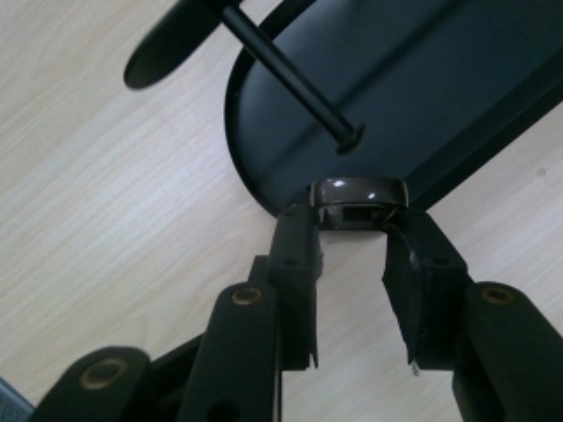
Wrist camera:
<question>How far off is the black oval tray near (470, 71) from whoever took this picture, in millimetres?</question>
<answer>about 247 millimetres</answer>
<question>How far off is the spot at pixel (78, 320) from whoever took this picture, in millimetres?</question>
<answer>about 292 millimetres</answer>
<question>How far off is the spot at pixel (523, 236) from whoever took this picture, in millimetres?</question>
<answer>about 268 millimetres</answer>
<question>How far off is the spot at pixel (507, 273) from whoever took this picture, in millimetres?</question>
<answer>about 273 millimetres</answer>
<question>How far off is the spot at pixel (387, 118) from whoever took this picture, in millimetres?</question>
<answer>about 256 millimetres</answer>
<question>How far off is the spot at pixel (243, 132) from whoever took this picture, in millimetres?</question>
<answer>about 261 millimetres</answer>
